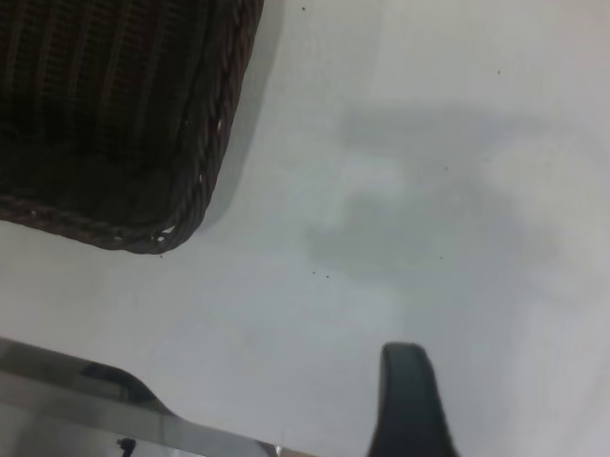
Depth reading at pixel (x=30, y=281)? 47.5 cm.
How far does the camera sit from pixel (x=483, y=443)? 48.3 cm.
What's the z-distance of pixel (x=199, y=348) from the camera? 47.9 cm.
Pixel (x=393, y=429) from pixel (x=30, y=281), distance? 43.1 cm.
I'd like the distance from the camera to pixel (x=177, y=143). 44.0 cm.
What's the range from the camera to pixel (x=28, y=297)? 47.6 cm.
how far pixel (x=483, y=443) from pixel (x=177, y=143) 29.6 cm.
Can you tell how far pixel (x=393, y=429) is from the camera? 9.6 cm.
